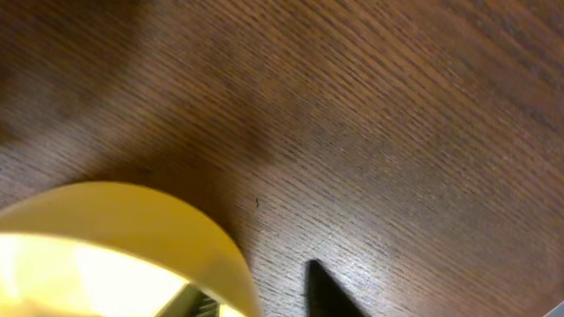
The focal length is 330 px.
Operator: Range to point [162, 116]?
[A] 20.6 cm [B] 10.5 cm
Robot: [B] 10.5 cm
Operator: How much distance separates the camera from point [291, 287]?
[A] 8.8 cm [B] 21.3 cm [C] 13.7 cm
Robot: [C] 13.7 cm
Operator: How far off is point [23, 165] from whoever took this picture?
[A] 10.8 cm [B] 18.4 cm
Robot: [A] 10.8 cm
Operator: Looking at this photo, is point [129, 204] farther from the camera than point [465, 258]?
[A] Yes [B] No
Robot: [B] No
